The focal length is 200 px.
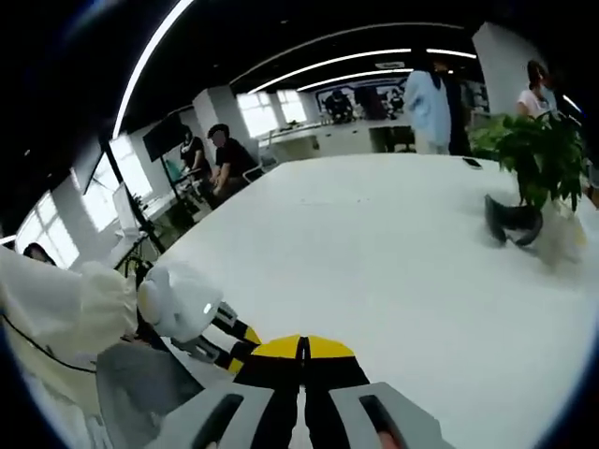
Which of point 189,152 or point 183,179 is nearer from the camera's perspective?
point 183,179

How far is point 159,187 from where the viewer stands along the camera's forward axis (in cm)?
303.2

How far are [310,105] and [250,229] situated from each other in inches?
197.70

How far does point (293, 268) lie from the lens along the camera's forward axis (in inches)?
16.17

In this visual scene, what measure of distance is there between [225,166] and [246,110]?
8.895 feet

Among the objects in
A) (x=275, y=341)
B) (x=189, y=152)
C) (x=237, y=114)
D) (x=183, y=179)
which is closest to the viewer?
(x=275, y=341)

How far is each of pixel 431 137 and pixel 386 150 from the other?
1.49 metres

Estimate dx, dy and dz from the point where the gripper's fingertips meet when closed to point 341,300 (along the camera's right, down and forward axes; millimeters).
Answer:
(55, 47, 186)

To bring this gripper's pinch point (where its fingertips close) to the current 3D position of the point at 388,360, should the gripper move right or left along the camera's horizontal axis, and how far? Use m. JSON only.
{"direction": "right", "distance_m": 0.105}

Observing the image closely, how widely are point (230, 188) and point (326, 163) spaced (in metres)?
1.42

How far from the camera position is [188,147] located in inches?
77.11

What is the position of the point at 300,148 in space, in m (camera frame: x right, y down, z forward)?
(-0.005, -1.455, 2.916)

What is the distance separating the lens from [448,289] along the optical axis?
256mm

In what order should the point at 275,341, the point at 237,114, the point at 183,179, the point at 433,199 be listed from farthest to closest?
the point at 237,114 → the point at 183,179 → the point at 433,199 → the point at 275,341

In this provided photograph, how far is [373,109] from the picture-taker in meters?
2.63

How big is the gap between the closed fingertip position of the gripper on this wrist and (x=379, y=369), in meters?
0.16

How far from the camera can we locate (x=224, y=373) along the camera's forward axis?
0.807ft

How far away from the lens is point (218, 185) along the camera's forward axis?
201.3 cm

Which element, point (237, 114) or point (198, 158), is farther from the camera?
point (237, 114)

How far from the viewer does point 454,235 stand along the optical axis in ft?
1.12

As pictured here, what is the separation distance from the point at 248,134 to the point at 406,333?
4479mm

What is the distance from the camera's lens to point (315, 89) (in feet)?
12.70

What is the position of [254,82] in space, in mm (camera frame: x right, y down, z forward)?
(-1088, -3629, 3410)

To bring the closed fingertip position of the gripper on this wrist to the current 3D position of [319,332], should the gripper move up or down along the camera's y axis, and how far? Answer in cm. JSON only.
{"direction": "down", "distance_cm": 8.6}

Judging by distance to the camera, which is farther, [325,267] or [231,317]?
[325,267]

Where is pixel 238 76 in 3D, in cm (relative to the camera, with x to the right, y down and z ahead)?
(-130.2, -338.2, 288.7)

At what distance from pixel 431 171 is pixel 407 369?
28.19 inches
